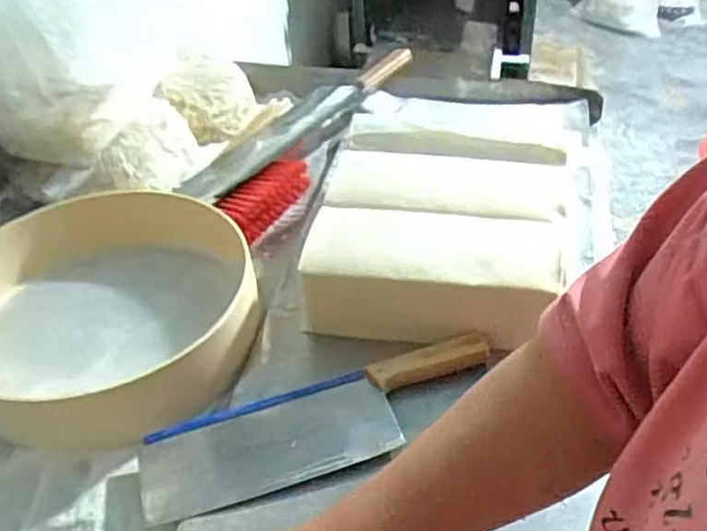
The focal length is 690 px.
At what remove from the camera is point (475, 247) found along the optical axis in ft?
2.156

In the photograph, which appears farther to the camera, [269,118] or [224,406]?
[269,118]

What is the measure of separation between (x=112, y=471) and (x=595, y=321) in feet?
1.521

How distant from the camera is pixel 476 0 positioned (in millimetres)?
2058

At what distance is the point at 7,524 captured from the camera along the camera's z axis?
59.0 cm

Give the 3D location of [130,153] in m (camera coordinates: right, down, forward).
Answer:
(-0.267, -0.132, 0.921)

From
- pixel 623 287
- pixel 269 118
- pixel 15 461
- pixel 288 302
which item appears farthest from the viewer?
pixel 269 118

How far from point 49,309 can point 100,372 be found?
109 mm

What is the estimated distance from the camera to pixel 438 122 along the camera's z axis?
3.446ft

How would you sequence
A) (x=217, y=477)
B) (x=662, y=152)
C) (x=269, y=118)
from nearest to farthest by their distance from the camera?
(x=217, y=477)
(x=269, y=118)
(x=662, y=152)

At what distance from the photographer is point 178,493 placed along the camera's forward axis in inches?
22.44

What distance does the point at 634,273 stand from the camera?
32.2 cm

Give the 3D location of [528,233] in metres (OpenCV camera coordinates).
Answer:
(0.178, -0.031, 0.685)

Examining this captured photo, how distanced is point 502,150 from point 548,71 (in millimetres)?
1866

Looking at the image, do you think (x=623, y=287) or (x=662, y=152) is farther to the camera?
(x=662, y=152)

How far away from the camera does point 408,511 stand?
0.344 m

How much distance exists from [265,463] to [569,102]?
2.226ft

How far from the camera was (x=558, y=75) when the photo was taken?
2.530 meters

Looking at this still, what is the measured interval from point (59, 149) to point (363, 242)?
42.8 centimetres

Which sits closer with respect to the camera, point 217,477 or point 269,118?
point 217,477

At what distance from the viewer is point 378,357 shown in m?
0.677

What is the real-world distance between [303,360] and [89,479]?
210mm

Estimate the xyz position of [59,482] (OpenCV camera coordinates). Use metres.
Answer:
(-0.248, 0.189, 0.616)
